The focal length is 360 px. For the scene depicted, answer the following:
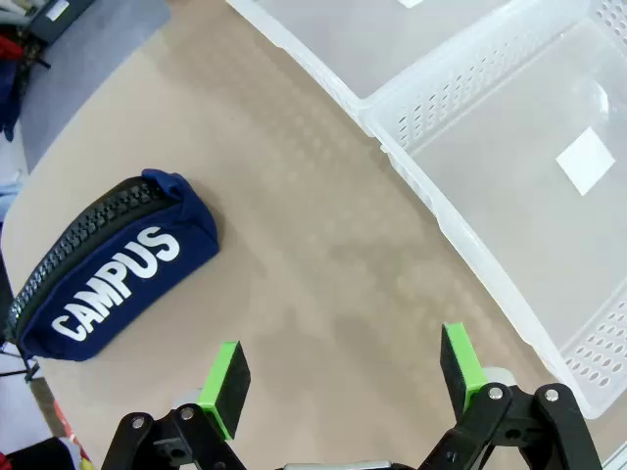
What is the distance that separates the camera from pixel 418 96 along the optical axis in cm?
18.4

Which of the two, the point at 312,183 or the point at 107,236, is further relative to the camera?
the point at 312,183

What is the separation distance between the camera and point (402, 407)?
8.99 inches

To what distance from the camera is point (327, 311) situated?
247mm

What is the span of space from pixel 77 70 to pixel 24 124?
0.57m

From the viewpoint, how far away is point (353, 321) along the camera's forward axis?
0.24 m

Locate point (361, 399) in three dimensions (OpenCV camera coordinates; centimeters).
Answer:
(3.3, 11.3, 23.5)

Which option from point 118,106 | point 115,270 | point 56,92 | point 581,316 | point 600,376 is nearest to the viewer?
point 600,376

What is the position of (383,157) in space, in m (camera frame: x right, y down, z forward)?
(0.049, -0.061, 0.250)

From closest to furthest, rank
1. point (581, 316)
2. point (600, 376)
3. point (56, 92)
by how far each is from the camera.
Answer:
point (600, 376) → point (581, 316) → point (56, 92)

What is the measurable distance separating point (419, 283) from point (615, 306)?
0.16 m

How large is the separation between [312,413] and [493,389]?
0.601 feet

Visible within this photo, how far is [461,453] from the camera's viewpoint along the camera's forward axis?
2.61 inches

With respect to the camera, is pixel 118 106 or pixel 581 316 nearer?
pixel 581 316

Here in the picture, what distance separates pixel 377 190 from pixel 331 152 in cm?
4.5

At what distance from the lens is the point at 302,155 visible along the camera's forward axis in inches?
10.33

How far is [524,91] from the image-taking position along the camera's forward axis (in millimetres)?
226

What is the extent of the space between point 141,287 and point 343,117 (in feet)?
0.68

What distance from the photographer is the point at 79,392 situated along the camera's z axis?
0.29m

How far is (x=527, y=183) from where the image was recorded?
22.1cm

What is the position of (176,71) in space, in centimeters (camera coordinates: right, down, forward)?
(-13.4, -16.3, 29.9)

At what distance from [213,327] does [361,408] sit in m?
0.13

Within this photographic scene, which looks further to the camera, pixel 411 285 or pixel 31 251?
pixel 31 251
